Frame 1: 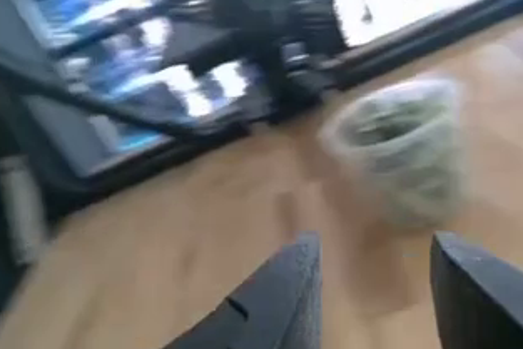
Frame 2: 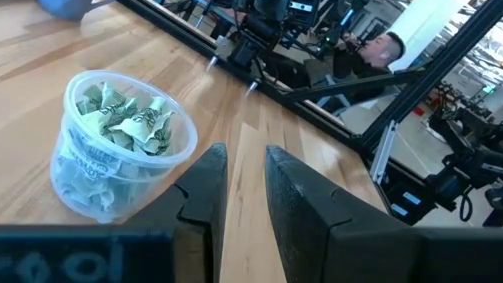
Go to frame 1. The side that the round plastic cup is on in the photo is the right.
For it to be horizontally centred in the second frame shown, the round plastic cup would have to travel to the right.
